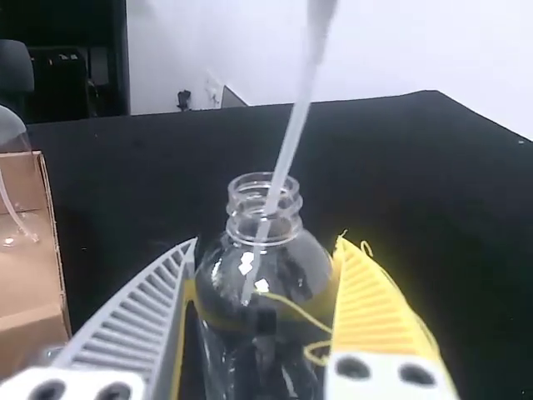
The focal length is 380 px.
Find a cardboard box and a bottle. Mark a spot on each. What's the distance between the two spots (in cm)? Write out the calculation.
Cardboard box: pixel (34, 312), depth ≈ 18.0 cm
Bottle: pixel (254, 337), depth ≈ 10.5 cm
Difference across the image ≈ 10.6 cm
Depth difference = 18.0 − 10.5 = 7.5 cm
Distance = √(difference across the image² + depth difference²) = √(10.6² + 7.5²) = 13.0 cm
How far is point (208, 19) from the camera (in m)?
1.341
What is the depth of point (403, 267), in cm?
33.7
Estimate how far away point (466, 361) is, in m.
0.265
